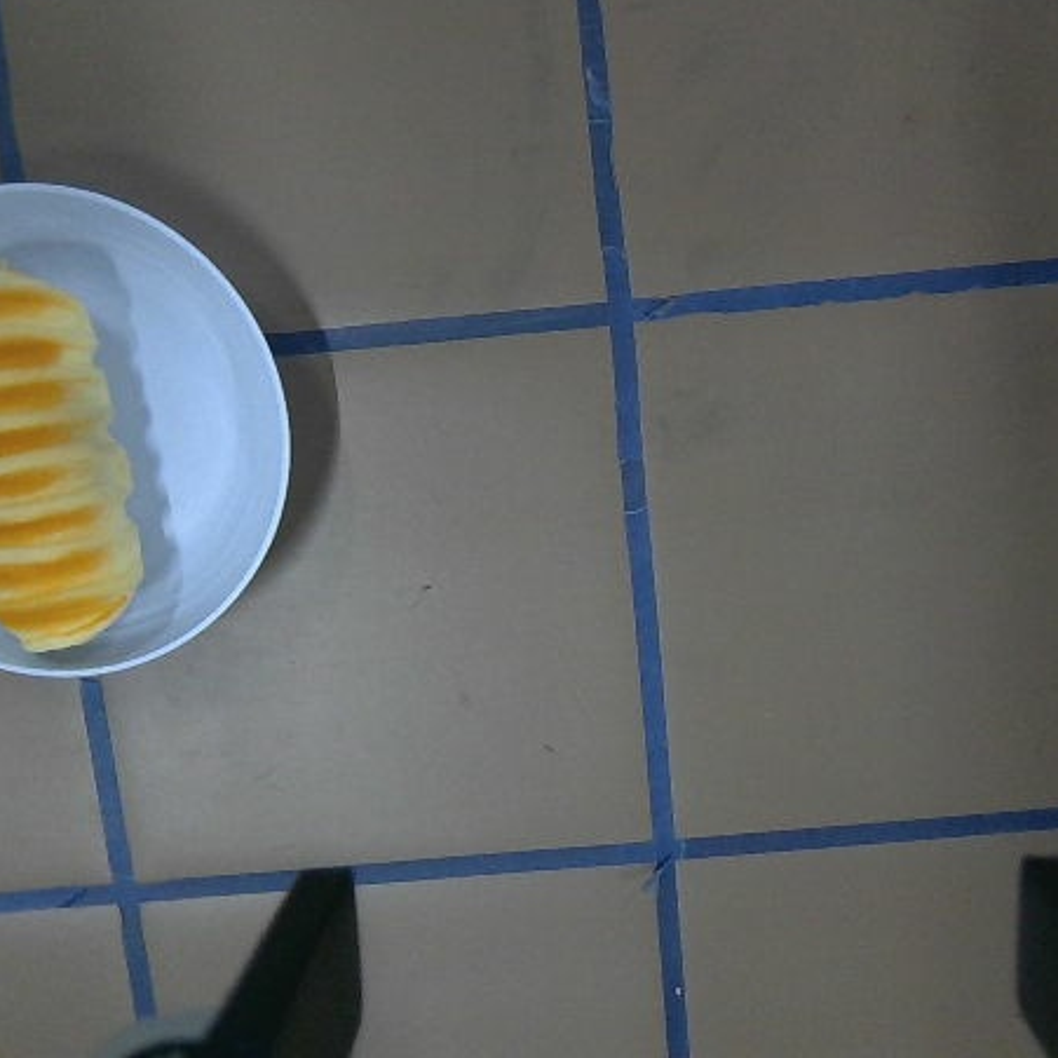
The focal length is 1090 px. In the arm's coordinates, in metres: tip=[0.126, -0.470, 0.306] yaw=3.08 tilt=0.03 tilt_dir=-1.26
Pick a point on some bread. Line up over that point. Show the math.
Bread: at (41, 472)
Where the gripper would land: (639, 570)
Error right in the picture ≈ -0.233 m
Error up in the picture ≈ 0.051 m
Picture right, in the arm's axes = (cos(yaw), sin(yaw)) = (cos(3.08), sin(3.08)) = (-0.998, 0.062)
Picture up, in the arm's axes = (-sin(yaw), cos(yaw)) = (-0.062, -0.998)
Move = error right × picture right + error up × picture up = -0.233 × (-0.998, 0.062) + 0.051 × (-0.062, -0.998) = (0.229, -0.065) m
New position = tip + move = (0.126, -0.470) + (0.229, -0.065) = (0.355, -0.535) m
Length of the move = √(0.229² + (-0.065)²) = 0.238 m
Lined up before the move (within 0.02 m)? 0.238 ≥ 0.02, so no
